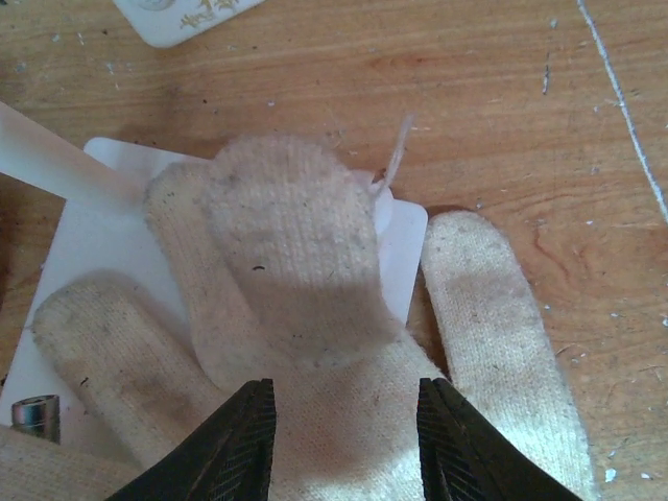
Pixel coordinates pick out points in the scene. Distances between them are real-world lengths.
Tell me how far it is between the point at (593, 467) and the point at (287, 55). The estimated distance from the point at (287, 55) to the point at (593, 467) is 7.1 inches.
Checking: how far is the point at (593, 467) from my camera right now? The point at (593, 467) lies at roughly 5.2 inches from the camera.
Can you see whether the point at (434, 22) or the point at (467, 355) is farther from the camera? When the point at (434, 22) and the point at (467, 355) are compared by camera distance, the farther is the point at (434, 22).
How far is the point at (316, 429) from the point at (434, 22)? A straight line from the point at (316, 429) to the point at (434, 22) would be 6.0 inches long.
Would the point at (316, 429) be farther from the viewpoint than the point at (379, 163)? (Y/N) N
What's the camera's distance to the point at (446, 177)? The point at (446, 177) is at a depth of 5.8 inches.
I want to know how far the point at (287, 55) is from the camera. The camera is separated from the point at (287, 55) by 6.2 inches.
